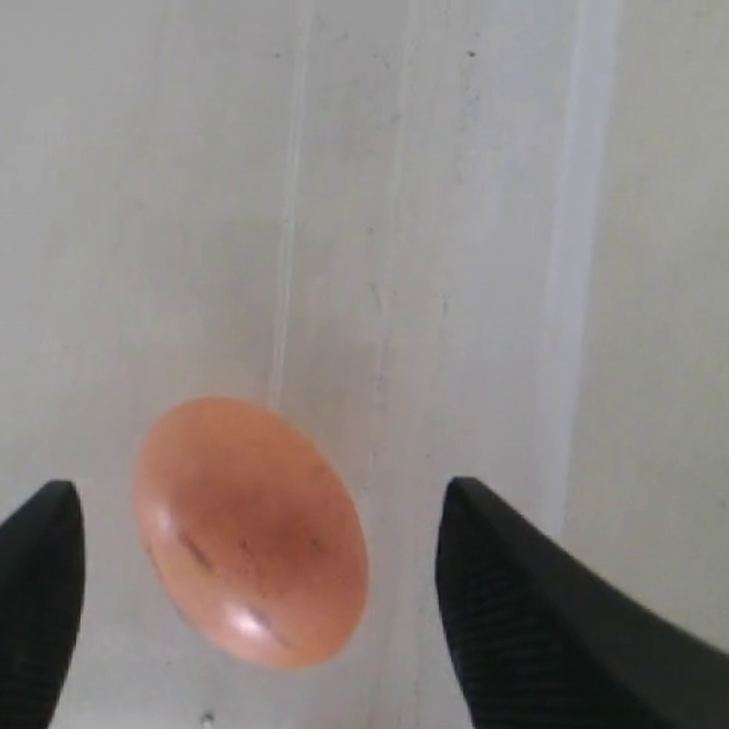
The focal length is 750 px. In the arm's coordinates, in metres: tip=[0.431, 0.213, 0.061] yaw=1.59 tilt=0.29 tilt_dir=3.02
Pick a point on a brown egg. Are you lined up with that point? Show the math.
Brown egg: at (248, 520)
Going straight down, the gripper lands at: (258, 493)
Offset right in the image ≈ -0.002 m
Offset up in the image ≈ -0.005 m
Image right, in the arm's axes = (cos(yaw), sin(yaw)) = (cos(1.59), sin(1.59)) = (-0.019, 1.000)
Image up, in the arm's axes = (-sin(yaw), cos(yaw)) = (-1.000, -0.019)
Move = offset right × image right + offset up × image up = -0.002 × (-0.019, 1.000) + (-0.005) × (-1.000, -0.019) = (0.005, -0.002) m
New position = tip + move = (0.431, 0.213) + (0.005, -0.002) = (0.436, 0.211) m
Distance to move = √(0.005² + (-0.002)²) = 0.005 m
Lined up (within 0.02 m)? 0.005 < 0.02, so yes
